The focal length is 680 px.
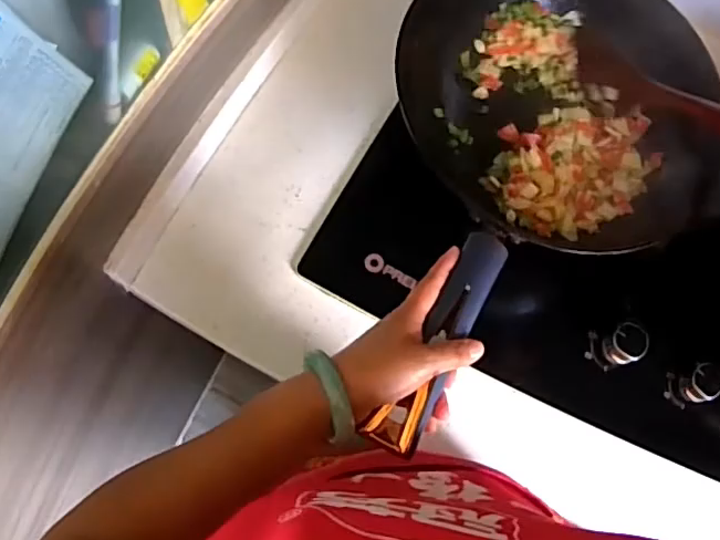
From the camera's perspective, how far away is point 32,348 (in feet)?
1.78

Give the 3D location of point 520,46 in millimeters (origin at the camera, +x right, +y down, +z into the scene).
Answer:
(165, -233, 671)

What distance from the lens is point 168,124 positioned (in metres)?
0.60

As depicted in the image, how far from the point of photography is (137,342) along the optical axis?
81.4cm

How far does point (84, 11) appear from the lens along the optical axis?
0.41 m

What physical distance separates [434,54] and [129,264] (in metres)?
0.36

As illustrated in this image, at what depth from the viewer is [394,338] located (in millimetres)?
462

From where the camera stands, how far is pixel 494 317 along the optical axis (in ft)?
3.12

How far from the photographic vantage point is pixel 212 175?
703 millimetres

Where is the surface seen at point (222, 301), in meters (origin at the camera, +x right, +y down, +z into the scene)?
(-0.140, 0.033, 0.682)

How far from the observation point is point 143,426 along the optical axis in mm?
974

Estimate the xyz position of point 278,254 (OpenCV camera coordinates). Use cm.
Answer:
(-8.2, -1.5, 68.4)

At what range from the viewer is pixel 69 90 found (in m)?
0.42
